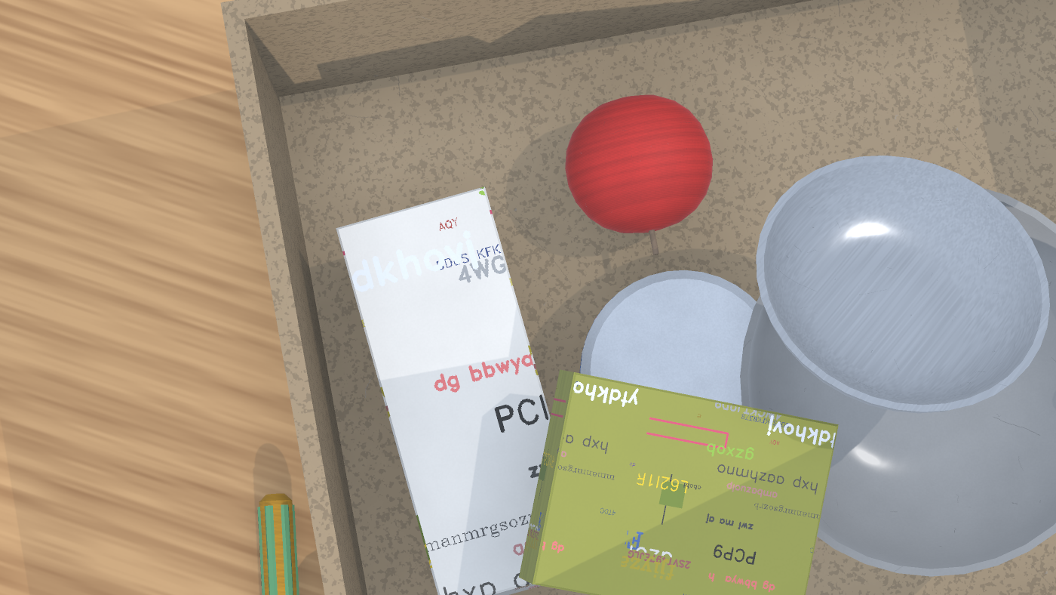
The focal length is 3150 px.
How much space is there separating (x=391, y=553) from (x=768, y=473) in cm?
19.7

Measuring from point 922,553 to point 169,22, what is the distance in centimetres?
39.5

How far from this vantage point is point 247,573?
132.9 cm

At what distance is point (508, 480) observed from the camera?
1.238 meters

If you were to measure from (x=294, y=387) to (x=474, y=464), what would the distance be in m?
0.102

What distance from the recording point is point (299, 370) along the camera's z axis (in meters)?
1.168

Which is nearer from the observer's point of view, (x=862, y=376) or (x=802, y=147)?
(x=862, y=376)

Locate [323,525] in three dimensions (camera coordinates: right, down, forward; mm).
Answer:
(-75, 84, 1161)

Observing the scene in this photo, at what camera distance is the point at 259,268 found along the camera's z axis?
52.88 inches

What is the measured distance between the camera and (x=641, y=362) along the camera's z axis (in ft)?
4.267

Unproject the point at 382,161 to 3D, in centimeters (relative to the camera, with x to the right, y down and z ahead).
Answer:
(-6.2, -5.8, 134.5)

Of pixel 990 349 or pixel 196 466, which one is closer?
pixel 990 349

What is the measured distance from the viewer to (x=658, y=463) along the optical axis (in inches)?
47.12

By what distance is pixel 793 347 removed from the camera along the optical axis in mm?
1175

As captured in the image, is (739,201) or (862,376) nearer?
(862,376)

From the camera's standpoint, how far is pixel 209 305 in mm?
1341

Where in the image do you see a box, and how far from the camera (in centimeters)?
(674, 494), 119.8 centimeters

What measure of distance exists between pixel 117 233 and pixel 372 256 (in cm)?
15.0
